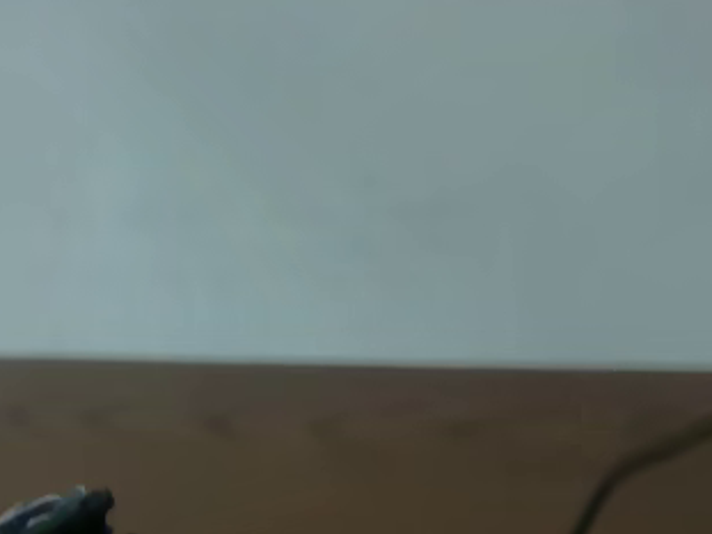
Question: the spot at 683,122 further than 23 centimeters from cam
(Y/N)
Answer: Y.

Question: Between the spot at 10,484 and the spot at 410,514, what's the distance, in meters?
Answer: ~0.319 meters.

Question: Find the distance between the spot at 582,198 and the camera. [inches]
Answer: ~23.0 inches.

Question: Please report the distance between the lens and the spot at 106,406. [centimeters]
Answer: ~70.6 centimeters.

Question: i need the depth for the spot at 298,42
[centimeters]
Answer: ~61.3 centimeters.

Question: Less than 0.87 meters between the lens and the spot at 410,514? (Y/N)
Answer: Y.

